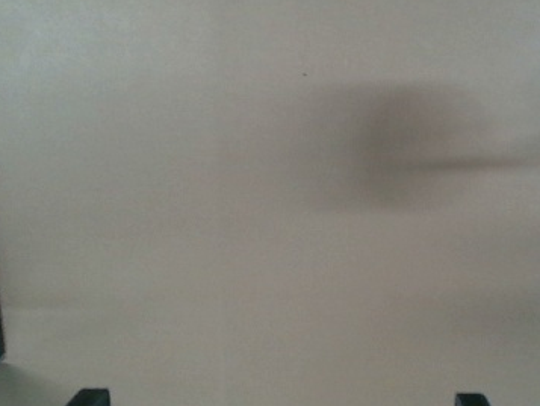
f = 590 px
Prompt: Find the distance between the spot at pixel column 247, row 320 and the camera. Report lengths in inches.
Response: 24

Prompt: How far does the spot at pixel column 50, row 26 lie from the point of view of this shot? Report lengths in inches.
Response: 23

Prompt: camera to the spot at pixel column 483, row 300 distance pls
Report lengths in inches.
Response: 23

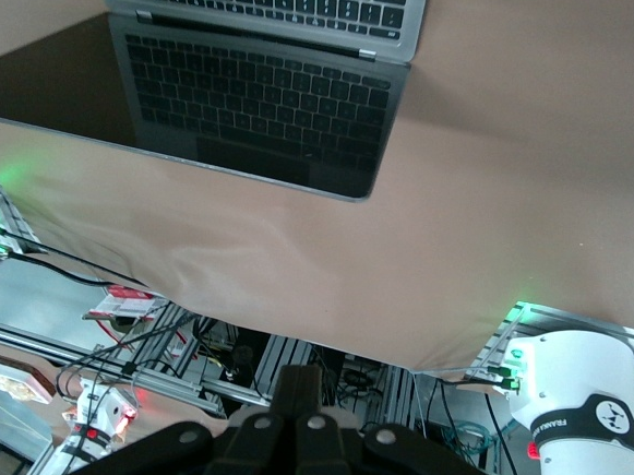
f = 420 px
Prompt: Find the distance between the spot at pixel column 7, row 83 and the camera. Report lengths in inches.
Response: 12

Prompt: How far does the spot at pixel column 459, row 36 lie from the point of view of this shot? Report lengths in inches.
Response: 14

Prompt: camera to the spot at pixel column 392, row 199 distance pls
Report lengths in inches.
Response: 20

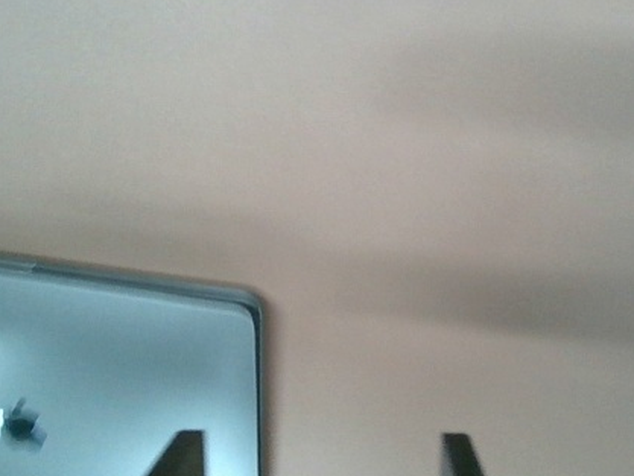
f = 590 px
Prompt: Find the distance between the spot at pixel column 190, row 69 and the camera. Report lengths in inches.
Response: 11

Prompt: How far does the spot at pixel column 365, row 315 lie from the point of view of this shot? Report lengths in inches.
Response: 12

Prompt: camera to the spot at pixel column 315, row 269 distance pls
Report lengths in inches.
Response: 12

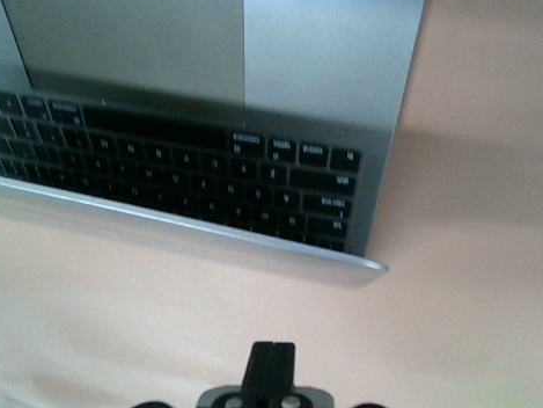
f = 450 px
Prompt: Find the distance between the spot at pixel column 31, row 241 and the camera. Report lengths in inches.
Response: 16

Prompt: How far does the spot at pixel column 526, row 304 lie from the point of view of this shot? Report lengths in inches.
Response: 12

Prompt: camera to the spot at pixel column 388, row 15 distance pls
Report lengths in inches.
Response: 8

